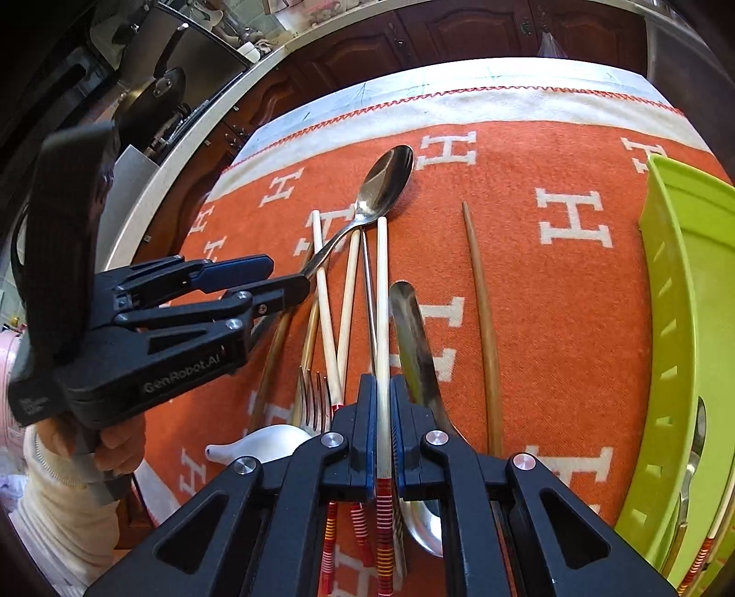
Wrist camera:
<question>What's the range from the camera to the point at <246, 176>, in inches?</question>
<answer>Along the camera's viewing axis, the point at <246, 176> is 12.7 in out.</answer>
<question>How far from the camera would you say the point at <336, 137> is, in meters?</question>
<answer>Looking through the camera, the point at <336, 137> is about 0.262 m away.</answer>
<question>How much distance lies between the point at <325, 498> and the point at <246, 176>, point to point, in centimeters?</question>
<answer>distance from the point at <325, 498> to the point at <246, 176> is roughly 38.9 cm</answer>
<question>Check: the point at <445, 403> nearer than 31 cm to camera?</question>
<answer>yep</answer>
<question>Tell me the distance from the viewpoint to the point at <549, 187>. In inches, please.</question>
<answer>From the viewpoint of this photo, the point at <549, 187> is 5.7 in away.</answer>
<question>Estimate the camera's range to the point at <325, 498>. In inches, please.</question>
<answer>The distance between the lens and the point at <325, 498> is 2.6 in.</answer>
